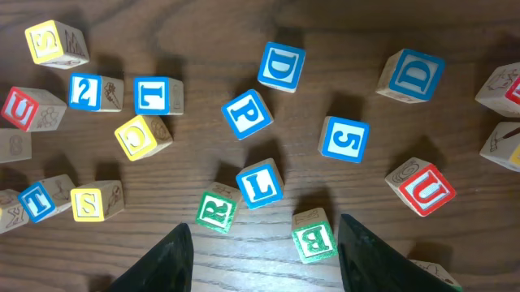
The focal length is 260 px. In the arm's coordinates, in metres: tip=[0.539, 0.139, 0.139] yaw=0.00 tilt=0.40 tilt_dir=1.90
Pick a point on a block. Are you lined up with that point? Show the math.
Block: at (57, 44)
Spot straight below the gripper: (276, 182)
Offset right in the image ≈ -0.184 m
Offset up in the image ≈ 0.111 m
Image right, in the arm's axes = (cos(yaw), sin(yaw)) = (cos(0.00), sin(0.00)) = (1.000, 0.000)
Image up, in the arm's axes = (-sin(yaw), cos(yaw)) = (0.000, 1.000)
Move = offset right × image right + offset up × image up = -0.184 × (1.000, 0.000) + 0.111 × (0.000, 1.000) = (-0.184, 0.111) m
Goal = tip + move = (0.539, 0.139) + (-0.184, 0.111) = (0.355, 0.250) m
Length of the move = √((-0.184)² + 0.111²) = 0.215 m
Lined up (within 0.02 m)? 0.215 ≥ 0.02, so no
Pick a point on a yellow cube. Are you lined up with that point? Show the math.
Yellow cube: at (143, 136)
Spot straight below the gripper: (276, 182)
Offset right in the image ≈ -0.110 m
Offset up in the image ≈ 0.034 m
Image right, in the arm's axes = (cos(yaw), sin(yaw)) = (cos(0.00), sin(0.00)) = (1.000, 0.000)
Image up, in the arm's axes = (-sin(yaw), cos(yaw)) = (0.000, 1.000)
Move = offset right × image right + offset up × image up = -0.110 × (1.000, 0.000) + 0.034 × (0.000, 1.000) = (-0.110, 0.034) m
Goal = tip + move = (0.539, 0.139) + (-0.110, 0.034) = (0.429, 0.173) m
Length of the move = √((-0.110)² + 0.034²) = 0.115 m
Lined up (within 0.02 m)? 0.115 ≥ 0.02, so no
